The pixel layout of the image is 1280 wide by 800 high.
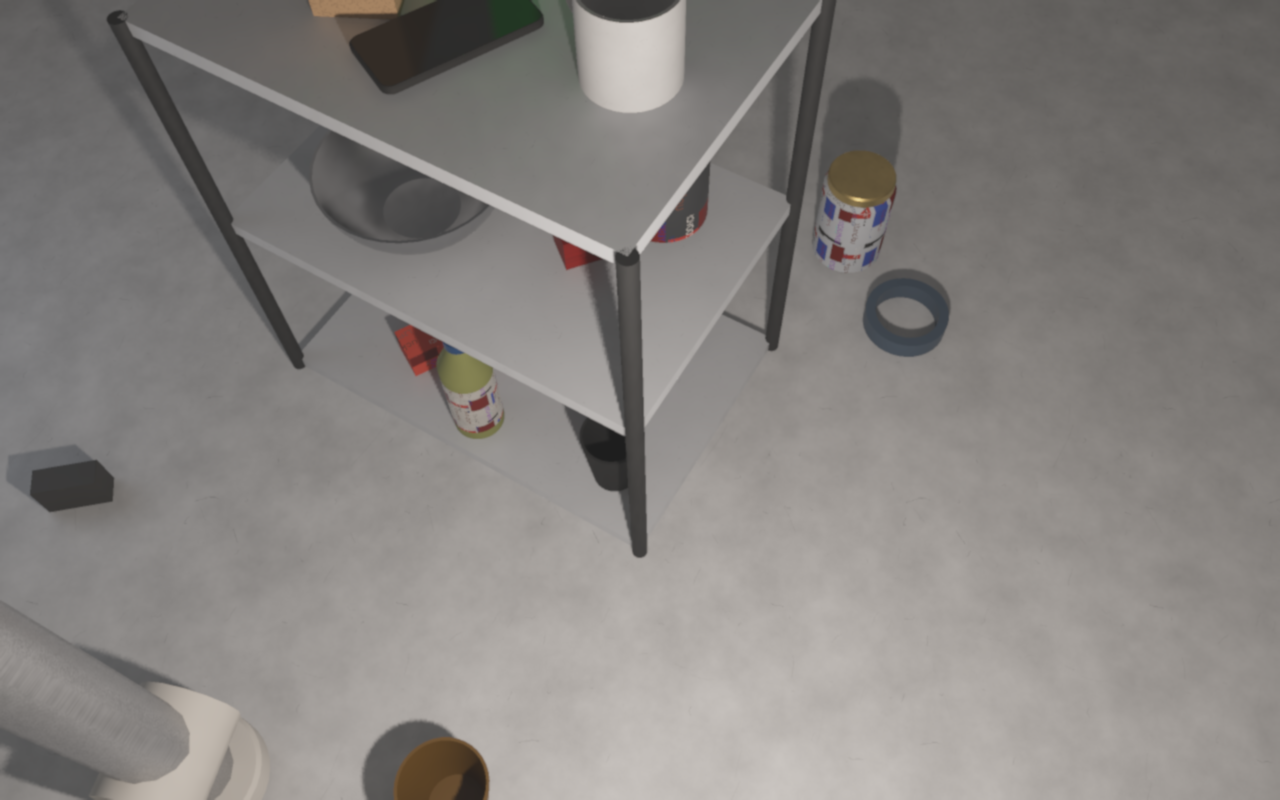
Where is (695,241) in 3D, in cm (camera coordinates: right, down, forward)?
(5.4, -15.5, 107.3)

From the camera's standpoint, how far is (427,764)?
40.72 inches

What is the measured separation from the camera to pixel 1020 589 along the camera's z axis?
1.166 metres

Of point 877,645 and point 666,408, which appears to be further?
point 666,408

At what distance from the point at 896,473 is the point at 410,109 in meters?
0.690

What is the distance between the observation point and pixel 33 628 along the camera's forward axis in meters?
0.770

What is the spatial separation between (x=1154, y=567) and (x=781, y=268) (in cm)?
51.2

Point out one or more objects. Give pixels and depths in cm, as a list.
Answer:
- phone [440,39]: 84.8 cm
- box [72,486]: 119.4 cm

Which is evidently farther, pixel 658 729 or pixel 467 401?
pixel 467 401

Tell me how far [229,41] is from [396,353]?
1.654ft

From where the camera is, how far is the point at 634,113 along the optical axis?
2.679 feet

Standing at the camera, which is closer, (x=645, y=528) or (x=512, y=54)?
(x=512, y=54)

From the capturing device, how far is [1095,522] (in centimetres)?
120.4

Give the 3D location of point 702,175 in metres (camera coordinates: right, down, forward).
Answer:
(0.057, -0.206, 1.009)

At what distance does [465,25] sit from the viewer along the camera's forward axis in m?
0.856

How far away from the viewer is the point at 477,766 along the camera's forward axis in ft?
3.377

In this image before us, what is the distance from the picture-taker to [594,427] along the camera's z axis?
3.876 feet

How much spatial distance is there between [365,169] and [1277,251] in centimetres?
111.9
